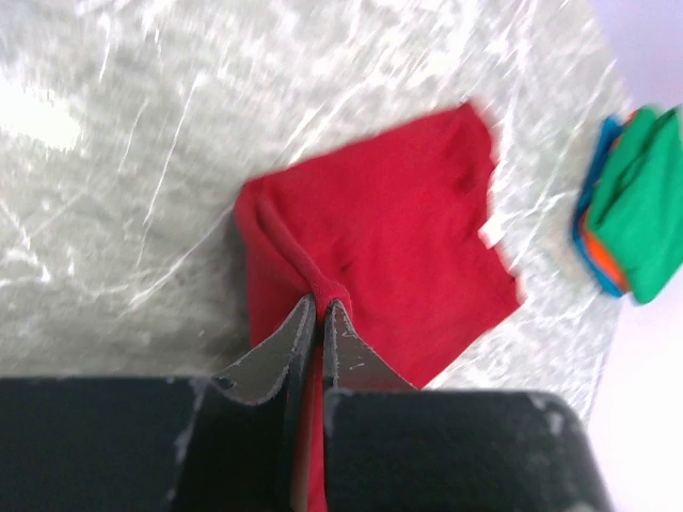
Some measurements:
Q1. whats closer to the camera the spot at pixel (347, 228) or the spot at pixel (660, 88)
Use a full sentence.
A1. Between the spot at pixel (347, 228) and the spot at pixel (660, 88), the one closer to the camera is the spot at pixel (347, 228).

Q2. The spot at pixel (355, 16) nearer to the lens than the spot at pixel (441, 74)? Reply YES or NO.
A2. YES

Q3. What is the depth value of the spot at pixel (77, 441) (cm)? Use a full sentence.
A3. From the viewpoint of this photo, the spot at pixel (77, 441) is 3.1 centimeters away.

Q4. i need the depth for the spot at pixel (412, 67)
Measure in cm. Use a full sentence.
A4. Looking through the camera, the spot at pixel (412, 67) is about 36.9 centimeters away.

